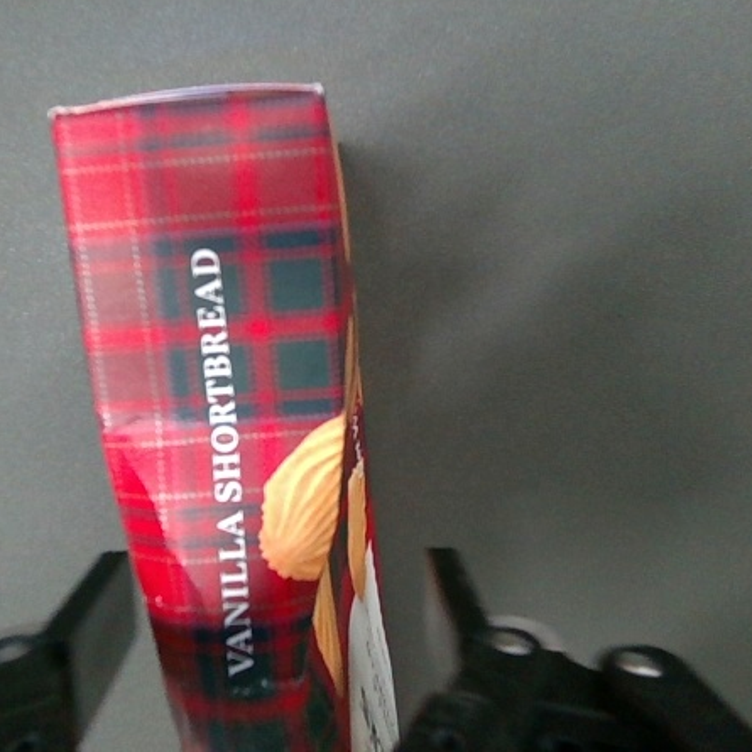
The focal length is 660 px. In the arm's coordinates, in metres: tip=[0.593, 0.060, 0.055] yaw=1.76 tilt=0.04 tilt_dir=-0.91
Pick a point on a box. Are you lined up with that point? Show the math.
Box: at (225, 431)
Spot straight below the gripper: (273, 565)
Error right in the image ≈ 0.000 m
Error up in the image ≈ 0.052 m
Image right, in the arm's axes = (cos(yaw), sin(yaw)) = (cos(1.76), sin(1.76)) = (-0.188, 0.982)
Image up, in the arm's axes = (-sin(yaw), cos(yaw)) = (-0.982, -0.188)
Move = error right × image right + error up × image up = 0.000 × (-0.188, 0.982) + 0.052 × (-0.982, -0.188) = (-0.051, -0.010) m
Goal = tip + move = (0.593, 0.060) + (-0.051, -0.010) = (0.542, 0.050) m
Distance to move = √((-0.051)² + (-0.010)²) = 0.052 m
Lined up (within 0.02 m)? 0.052 ≥ 0.02, so no
